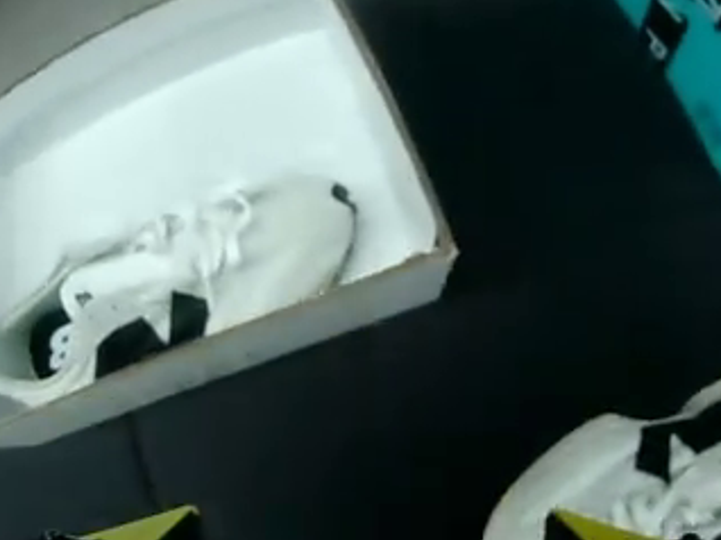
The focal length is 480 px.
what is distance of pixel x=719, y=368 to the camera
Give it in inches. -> 12.4in
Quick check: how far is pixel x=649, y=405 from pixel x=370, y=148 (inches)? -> 11.9in
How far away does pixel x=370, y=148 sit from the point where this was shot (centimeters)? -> 38.4cm
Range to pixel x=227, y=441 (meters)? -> 0.328m
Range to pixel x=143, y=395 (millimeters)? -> 310mm
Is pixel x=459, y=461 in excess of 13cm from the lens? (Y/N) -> Y
